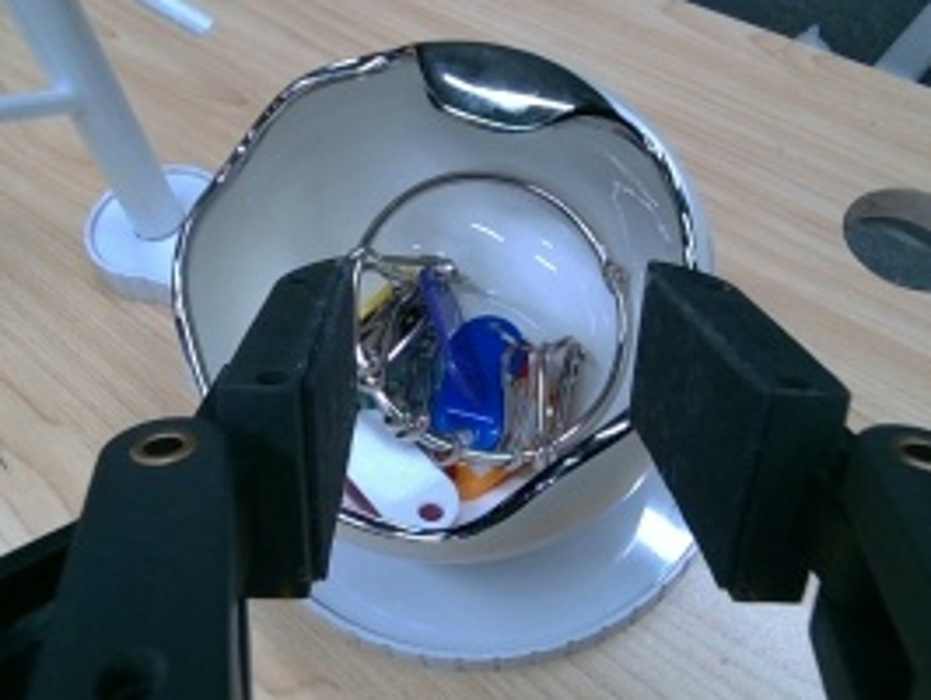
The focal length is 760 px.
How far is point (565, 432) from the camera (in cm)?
21.3
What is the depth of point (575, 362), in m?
0.225
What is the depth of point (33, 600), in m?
0.066
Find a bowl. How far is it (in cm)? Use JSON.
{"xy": [446, 162], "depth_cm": 23.1}
